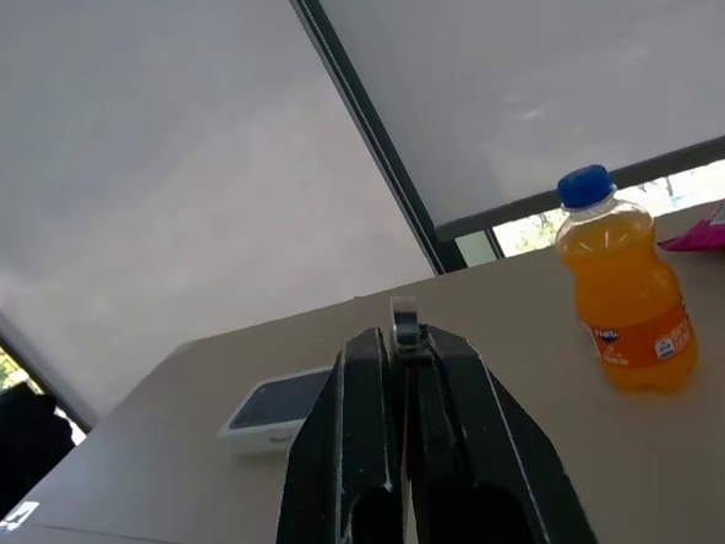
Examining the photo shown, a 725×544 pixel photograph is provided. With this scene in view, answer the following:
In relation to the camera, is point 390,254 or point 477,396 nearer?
point 477,396

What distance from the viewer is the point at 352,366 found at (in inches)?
3.16

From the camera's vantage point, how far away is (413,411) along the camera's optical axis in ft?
0.245

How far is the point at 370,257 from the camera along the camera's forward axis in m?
0.906

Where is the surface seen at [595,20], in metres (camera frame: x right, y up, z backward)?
(0.263, 0.284, -0.550)

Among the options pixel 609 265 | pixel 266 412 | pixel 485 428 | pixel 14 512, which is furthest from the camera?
pixel 14 512

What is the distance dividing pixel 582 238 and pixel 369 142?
20.85 inches

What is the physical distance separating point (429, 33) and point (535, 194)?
0.266 m

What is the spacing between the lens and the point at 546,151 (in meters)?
0.659

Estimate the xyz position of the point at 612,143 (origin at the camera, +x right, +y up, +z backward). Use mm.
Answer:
(317, 162, -620)

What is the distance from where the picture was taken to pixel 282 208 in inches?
35.90

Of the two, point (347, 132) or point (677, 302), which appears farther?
point (347, 132)

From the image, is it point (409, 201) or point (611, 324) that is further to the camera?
point (409, 201)

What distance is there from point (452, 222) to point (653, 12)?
364 millimetres

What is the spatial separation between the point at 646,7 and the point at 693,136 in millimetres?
161

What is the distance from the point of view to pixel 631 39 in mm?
548

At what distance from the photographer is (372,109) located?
0.758 m

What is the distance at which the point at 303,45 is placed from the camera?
759 mm

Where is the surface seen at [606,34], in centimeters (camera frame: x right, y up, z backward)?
(27.7, 26.9, -55.4)

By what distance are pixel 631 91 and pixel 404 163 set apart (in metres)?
0.320

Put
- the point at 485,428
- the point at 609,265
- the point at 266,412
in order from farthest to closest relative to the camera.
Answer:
the point at 266,412 → the point at 609,265 → the point at 485,428

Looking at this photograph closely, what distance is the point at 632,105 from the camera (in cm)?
58.7

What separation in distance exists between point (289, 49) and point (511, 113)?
0.363m
